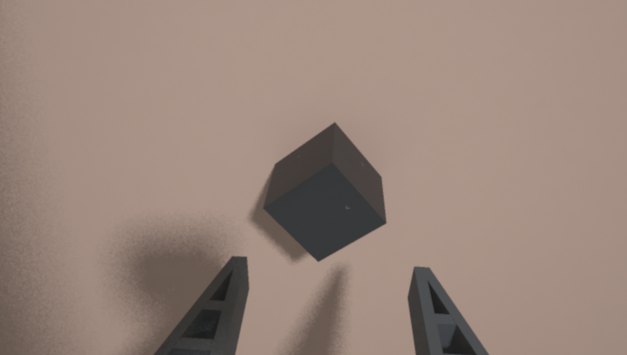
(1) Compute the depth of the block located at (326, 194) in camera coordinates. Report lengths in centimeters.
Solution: 16.1
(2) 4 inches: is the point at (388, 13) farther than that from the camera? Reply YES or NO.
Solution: YES.
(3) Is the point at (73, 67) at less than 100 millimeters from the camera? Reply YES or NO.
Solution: NO.
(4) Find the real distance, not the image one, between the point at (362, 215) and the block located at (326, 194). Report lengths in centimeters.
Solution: 1.6
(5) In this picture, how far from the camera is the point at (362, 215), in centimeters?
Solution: 16.5
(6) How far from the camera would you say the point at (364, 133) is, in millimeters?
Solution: 183
